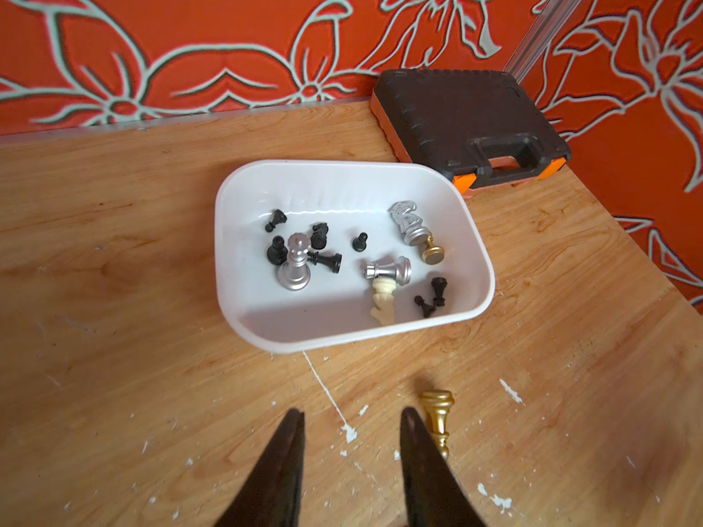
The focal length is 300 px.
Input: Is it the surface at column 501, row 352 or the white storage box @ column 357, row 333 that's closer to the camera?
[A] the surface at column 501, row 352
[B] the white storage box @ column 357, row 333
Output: B
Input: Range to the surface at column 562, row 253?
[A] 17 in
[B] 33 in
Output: A
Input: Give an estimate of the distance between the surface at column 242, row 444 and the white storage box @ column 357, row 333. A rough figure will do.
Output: 5 in
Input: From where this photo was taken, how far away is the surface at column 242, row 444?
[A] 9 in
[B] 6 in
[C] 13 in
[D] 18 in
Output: A
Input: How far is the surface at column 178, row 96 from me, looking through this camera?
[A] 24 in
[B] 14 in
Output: B
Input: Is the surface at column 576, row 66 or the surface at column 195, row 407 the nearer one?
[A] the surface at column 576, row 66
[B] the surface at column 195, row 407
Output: B
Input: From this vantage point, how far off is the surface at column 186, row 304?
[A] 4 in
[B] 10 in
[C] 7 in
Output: B
